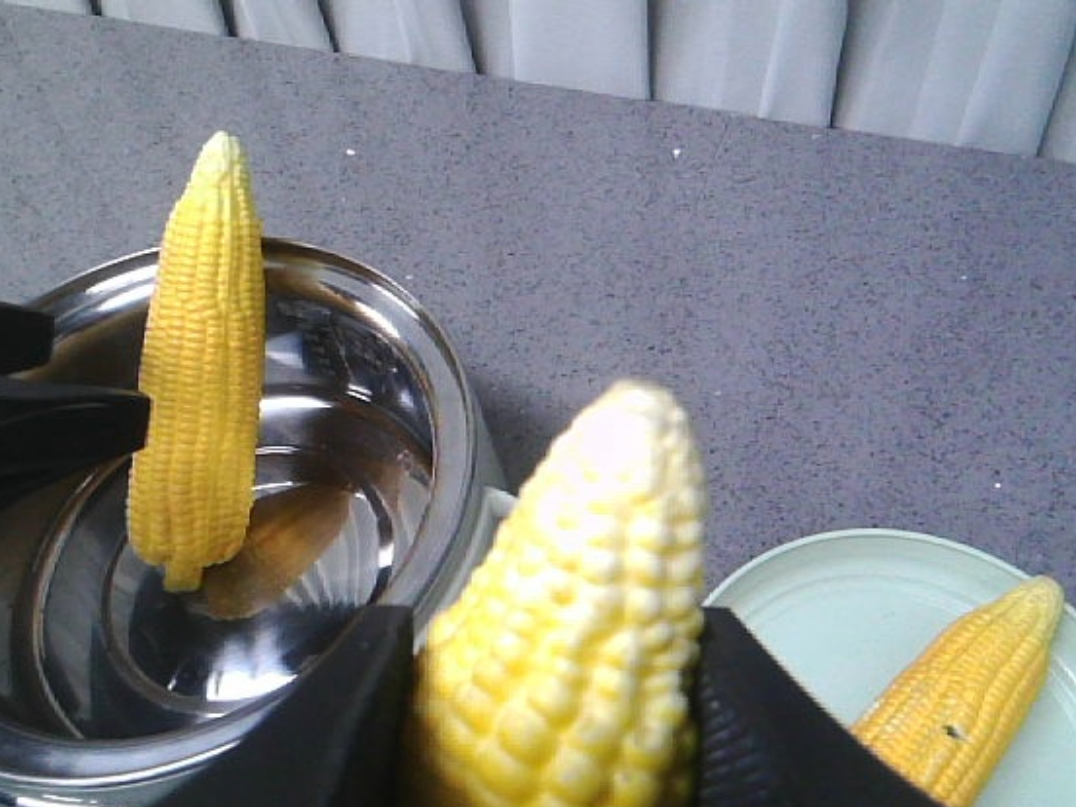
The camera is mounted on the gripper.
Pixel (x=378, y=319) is 12.2 centimetres above the table.
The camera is 42.4 centimetres above the table.
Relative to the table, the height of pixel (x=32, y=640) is 5.9 centimetres.
